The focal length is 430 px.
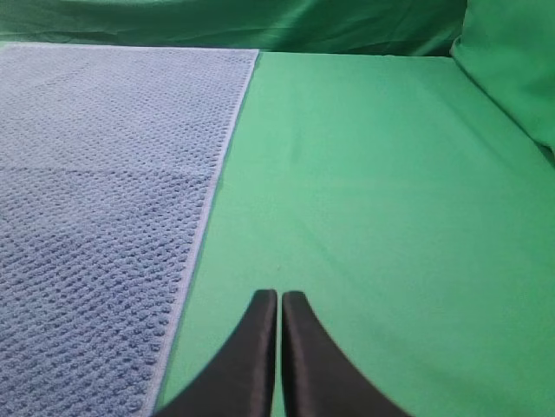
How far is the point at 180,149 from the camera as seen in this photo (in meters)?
0.41

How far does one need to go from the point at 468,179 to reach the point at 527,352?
6.65 inches

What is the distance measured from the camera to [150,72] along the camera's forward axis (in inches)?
21.19

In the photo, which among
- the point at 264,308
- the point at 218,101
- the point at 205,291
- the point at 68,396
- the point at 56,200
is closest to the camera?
the point at 264,308

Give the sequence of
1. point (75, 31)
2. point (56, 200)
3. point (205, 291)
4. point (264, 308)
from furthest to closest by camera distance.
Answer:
point (75, 31) → point (56, 200) → point (205, 291) → point (264, 308)

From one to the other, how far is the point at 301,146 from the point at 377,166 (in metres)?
0.08

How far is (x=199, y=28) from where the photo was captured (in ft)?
2.20

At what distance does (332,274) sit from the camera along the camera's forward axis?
29.7cm

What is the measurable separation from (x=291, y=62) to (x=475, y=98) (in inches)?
9.28

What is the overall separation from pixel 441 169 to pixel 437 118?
9.8 cm

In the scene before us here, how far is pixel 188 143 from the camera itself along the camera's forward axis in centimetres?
41.5

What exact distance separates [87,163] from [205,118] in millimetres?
128

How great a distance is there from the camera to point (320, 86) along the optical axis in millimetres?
527

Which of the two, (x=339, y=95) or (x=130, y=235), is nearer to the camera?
(x=130, y=235)

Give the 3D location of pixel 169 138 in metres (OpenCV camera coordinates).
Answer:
(-0.104, -0.058, 0.420)

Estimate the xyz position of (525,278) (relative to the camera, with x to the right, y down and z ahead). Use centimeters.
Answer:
(17.0, 5.5, 29.6)

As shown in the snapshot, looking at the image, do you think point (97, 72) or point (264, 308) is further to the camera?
point (97, 72)

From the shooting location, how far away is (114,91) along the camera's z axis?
49.6cm

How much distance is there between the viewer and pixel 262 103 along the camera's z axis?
19.27 inches

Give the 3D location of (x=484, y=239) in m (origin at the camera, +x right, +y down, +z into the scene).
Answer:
(0.156, 0.031, 0.324)

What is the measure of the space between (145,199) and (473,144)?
12.44 inches

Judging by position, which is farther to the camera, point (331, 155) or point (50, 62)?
point (50, 62)

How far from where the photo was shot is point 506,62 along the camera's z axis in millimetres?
482
